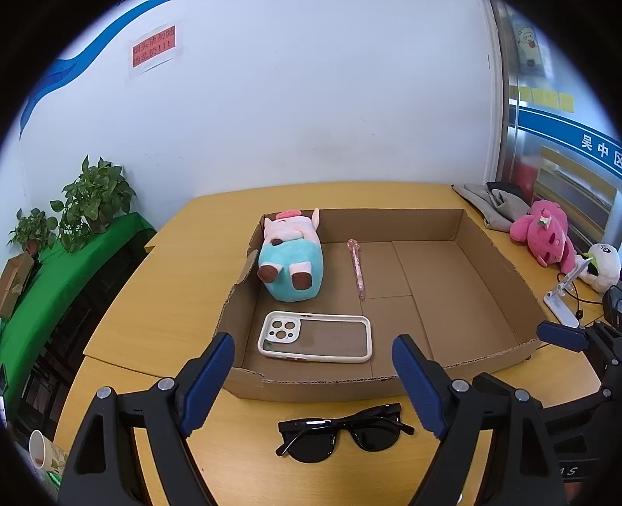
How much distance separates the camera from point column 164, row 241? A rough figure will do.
62 cm

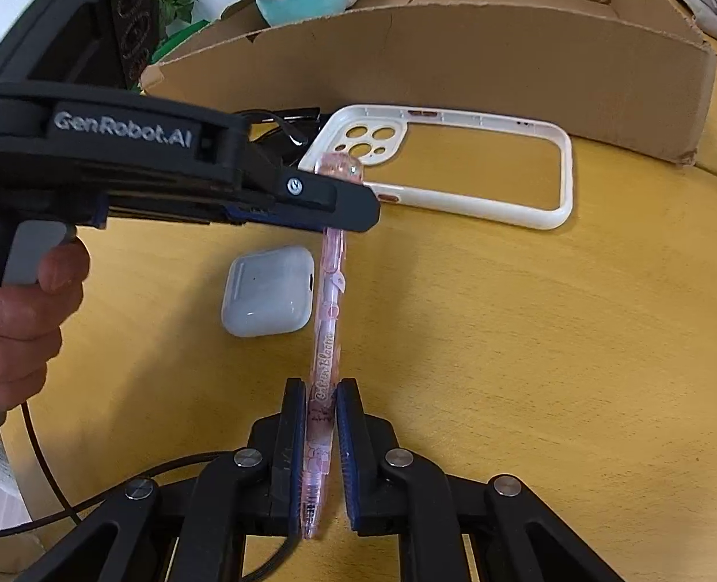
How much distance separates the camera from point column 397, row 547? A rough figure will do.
10 cm

